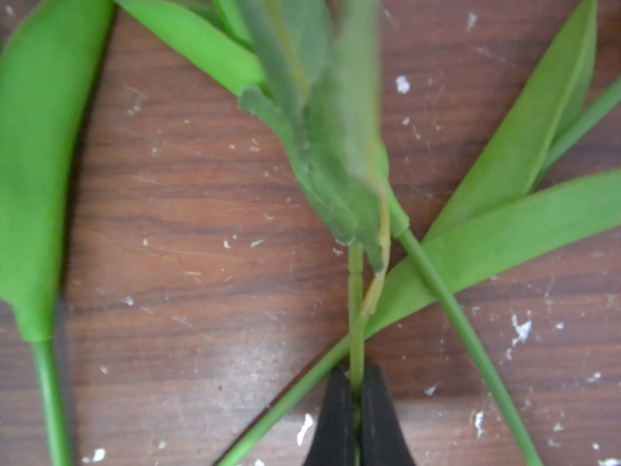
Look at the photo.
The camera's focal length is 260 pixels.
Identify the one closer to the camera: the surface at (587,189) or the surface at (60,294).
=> The surface at (587,189).
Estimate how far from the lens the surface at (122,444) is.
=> Roughly 11.4cm.
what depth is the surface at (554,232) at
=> Roughly 7.5cm.
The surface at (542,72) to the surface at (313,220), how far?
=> Roughly 8.9cm.
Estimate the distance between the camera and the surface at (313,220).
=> Roughly 9.7cm.
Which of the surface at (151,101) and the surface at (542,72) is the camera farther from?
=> The surface at (151,101).
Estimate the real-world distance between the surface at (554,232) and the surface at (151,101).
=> Roughly 14.4cm.
